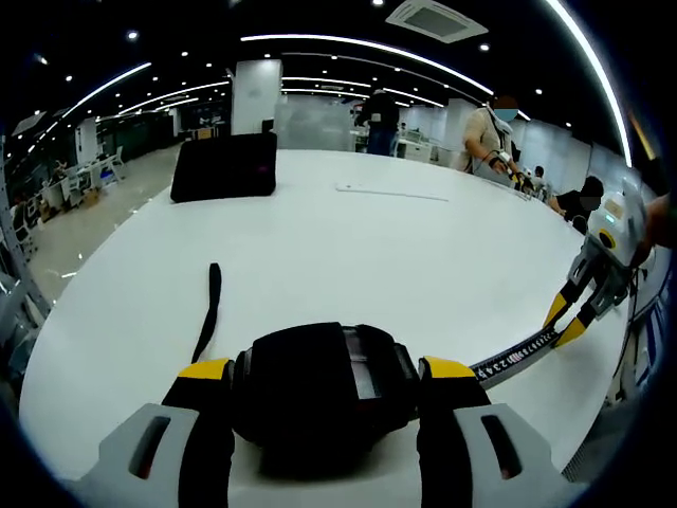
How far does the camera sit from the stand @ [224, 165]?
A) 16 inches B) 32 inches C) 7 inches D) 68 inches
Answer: A
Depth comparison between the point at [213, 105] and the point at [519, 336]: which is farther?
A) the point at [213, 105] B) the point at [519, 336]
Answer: A
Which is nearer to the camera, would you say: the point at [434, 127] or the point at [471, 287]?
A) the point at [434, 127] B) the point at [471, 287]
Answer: B
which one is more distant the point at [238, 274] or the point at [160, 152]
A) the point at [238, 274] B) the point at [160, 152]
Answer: B
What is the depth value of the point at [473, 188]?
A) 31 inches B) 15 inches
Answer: A
